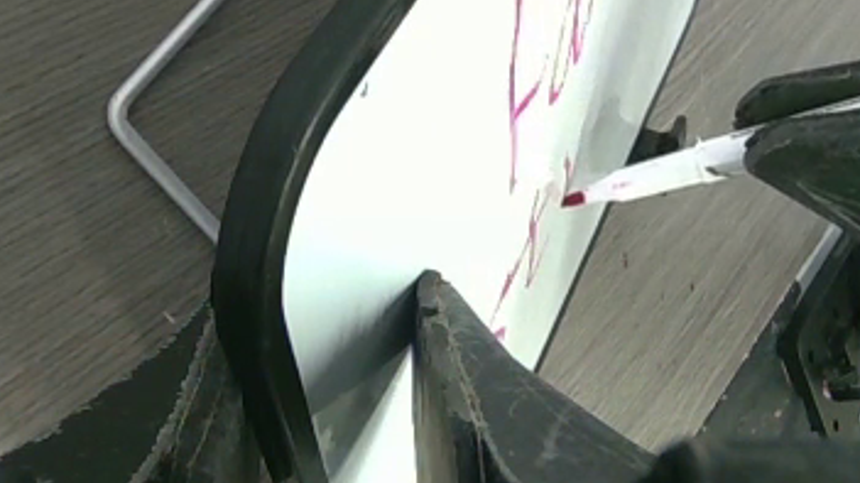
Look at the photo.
| the whiteboard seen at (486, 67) distance (gripper tips) (mm) | 42 |
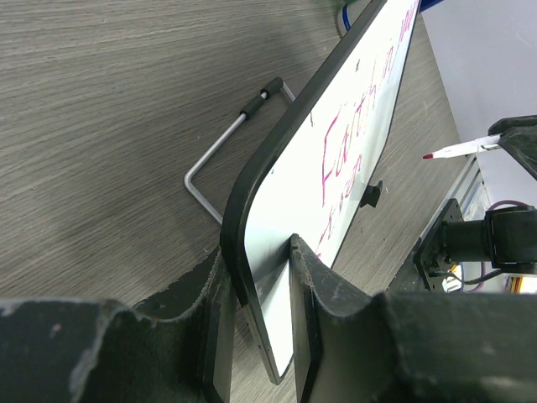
| the whiteboard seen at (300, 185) distance (gripper tips) (mm) | 34 |
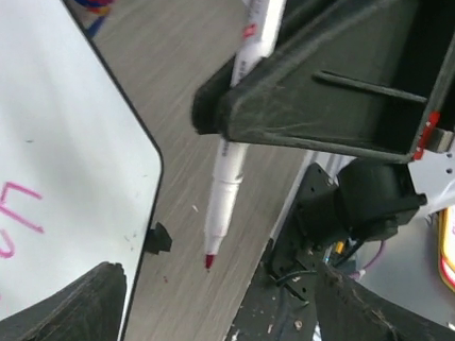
| the whiteboard seen at (26, 162) distance (gripper tips) (mm) | 149 |
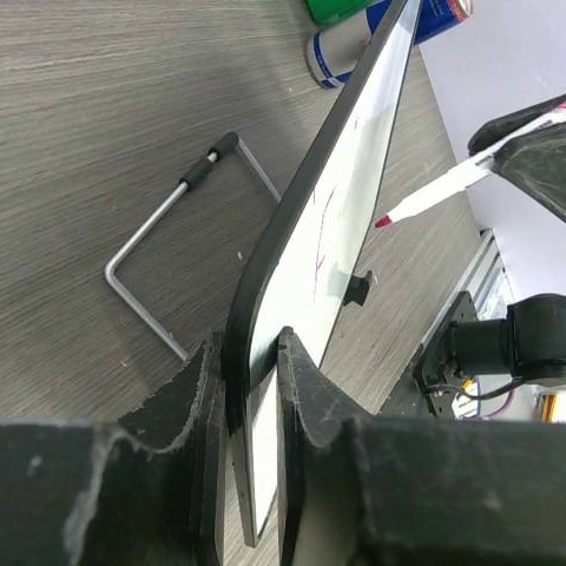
| the whiteboard seen at (303, 224) distance (gripper tips) (mm) | 42 |
